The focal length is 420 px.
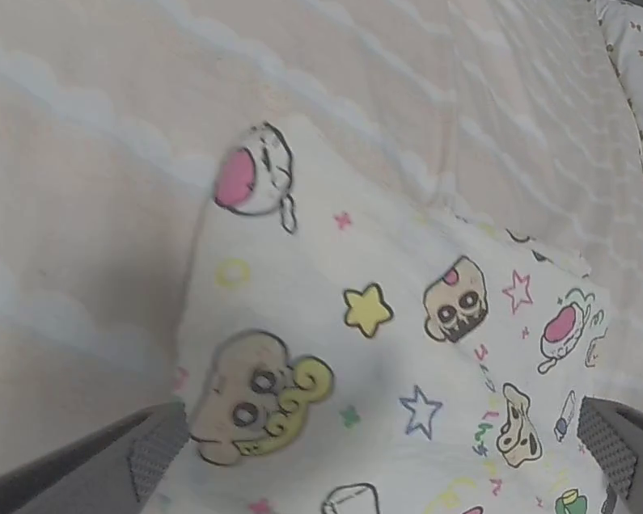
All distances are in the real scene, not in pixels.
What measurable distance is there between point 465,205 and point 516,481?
176 millimetres

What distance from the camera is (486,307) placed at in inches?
7.90

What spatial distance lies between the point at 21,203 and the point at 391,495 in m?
0.172

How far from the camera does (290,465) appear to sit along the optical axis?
0.426ft

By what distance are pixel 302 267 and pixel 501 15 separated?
1.527 feet

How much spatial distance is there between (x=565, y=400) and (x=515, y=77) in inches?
12.47

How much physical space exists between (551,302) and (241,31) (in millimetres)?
236

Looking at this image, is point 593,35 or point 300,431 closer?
point 300,431

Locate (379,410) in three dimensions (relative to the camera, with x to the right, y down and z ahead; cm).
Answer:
(2.1, 5.9, 15.5)

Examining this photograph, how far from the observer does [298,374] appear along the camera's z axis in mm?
138

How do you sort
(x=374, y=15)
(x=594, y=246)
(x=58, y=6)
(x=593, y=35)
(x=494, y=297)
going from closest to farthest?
1. (x=58, y=6)
2. (x=494, y=297)
3. (x=374, y=15)
4. (x=594, y=246)
5. (x=593, y=35)

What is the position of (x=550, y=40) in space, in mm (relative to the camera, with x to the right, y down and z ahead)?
(354, -336, 538)

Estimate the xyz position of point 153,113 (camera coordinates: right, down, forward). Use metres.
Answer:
(-0.074, -0.060, 0.170)

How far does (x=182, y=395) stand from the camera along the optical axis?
13.3 centimetres

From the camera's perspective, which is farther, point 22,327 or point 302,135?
point 302,135

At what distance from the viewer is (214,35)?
195 mm

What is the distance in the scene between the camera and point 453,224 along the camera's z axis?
7.78 inches

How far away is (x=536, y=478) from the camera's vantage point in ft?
0.697

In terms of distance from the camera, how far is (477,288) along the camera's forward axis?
19.7cm

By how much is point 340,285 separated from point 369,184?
0.046m

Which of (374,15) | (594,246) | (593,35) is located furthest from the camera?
(593,35)

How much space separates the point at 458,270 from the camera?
19.0 centimetres

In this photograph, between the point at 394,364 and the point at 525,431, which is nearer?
the point at 394,364
